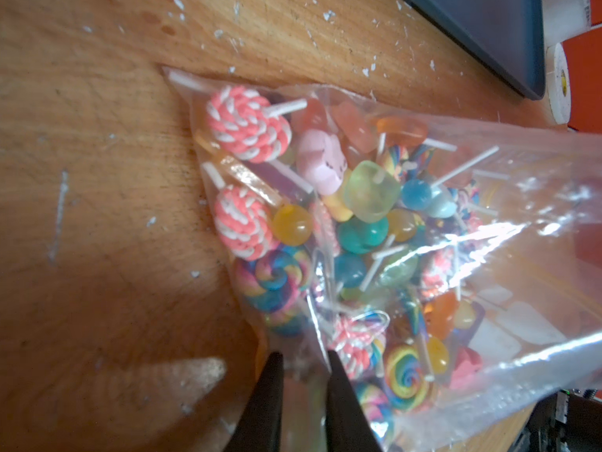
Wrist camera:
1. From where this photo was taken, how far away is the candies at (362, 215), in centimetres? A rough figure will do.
11 centimetres from the camera.
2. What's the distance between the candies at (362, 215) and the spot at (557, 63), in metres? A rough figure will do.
Around 0.55 metres, point to point.
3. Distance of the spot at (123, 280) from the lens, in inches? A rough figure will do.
I'd estimate 3 inches.
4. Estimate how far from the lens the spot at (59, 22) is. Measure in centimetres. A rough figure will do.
Estimated at 7 centimetres.
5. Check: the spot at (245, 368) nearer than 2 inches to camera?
nope
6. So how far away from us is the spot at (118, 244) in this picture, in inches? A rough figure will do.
3 inches or so.
